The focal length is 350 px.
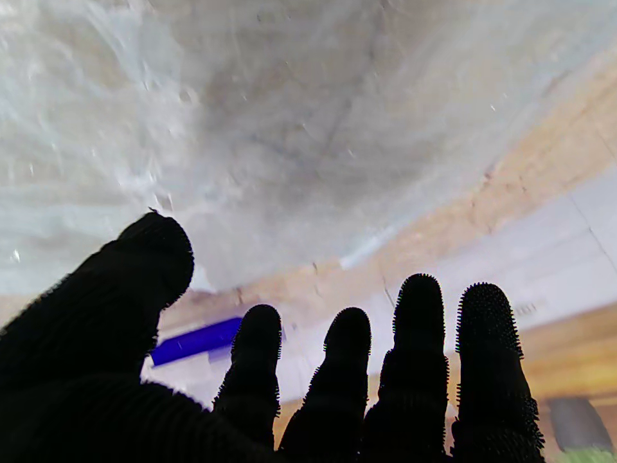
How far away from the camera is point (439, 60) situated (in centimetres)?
15.6

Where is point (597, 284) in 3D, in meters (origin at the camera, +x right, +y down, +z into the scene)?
(0.302, 0.055, 0.352)

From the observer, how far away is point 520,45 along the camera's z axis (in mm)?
159

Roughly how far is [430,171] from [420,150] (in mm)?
33

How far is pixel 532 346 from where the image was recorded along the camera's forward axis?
0.406 metres

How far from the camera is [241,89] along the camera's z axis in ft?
0.480

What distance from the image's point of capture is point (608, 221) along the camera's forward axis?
34.3 cm

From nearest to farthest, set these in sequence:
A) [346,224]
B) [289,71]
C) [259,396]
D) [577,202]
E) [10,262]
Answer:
[259,396], [289,71], [10,262], [346,224], [577,202]

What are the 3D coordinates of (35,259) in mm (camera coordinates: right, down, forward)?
(-175, 18, 229)

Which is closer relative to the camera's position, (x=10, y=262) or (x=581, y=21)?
(x=581, y=21)

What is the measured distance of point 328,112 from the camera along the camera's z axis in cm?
17.0

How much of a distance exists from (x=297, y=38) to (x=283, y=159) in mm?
72

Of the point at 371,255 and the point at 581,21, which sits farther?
the point at 371,255

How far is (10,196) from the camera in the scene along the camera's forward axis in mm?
172

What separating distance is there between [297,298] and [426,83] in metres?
0.367

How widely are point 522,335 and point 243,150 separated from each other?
0.414 meters

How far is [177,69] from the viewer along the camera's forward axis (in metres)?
0.132

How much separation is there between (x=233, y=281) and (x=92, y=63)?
0.263 m

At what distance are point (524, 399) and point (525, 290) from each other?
0.379 meters

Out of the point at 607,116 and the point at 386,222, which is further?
the point at 386,222

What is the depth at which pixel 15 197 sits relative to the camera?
17.3 cm

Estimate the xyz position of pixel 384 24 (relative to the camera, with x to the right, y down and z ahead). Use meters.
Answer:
(0.029, -0.078, 0.135)

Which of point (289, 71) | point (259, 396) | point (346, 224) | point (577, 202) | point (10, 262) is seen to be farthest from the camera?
point (577, 202)
